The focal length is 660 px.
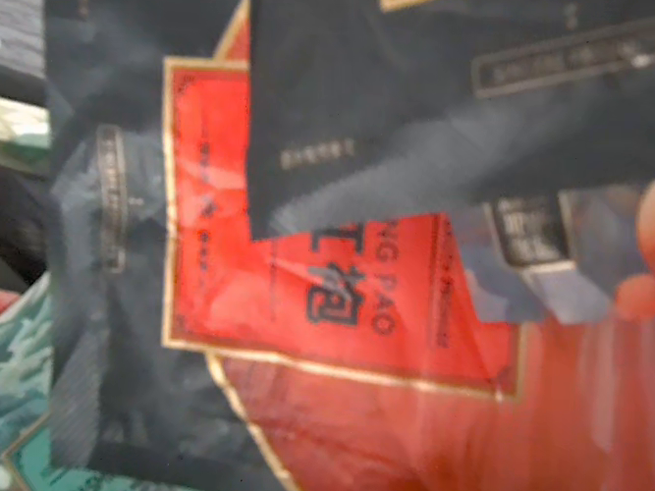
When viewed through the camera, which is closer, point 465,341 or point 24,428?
point 465,341

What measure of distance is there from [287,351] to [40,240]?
0.06 m

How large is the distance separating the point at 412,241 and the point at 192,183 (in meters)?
0.03

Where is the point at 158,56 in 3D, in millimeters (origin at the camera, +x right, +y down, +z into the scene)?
(-22, -23, 89)

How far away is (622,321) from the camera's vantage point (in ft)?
0.23

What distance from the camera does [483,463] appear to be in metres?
0.08

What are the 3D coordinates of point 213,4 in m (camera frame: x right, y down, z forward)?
(-0.014, -0.029, 0.085)

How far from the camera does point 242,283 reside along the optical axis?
0.09 m

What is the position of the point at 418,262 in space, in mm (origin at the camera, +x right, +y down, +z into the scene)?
(11, 2, 77)

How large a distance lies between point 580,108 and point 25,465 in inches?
3.98

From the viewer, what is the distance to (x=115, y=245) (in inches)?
3.77

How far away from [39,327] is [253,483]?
0.142ft

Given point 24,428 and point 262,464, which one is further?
point 24,428

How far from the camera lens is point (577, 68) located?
60 millimetres

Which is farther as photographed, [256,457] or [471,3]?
[256,457]

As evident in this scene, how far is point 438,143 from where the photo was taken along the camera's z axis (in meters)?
0.07

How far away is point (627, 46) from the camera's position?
0.191 ft

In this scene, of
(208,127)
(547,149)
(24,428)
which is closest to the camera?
(547,149)

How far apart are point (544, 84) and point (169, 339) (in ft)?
0.20

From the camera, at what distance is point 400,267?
78 millimetres

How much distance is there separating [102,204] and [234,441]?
3.6 centimetres

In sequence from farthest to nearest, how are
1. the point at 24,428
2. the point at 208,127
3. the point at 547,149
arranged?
the point at 24,428 > the point at 208,127 > the point at 547,149

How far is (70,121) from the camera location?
3.75 inches
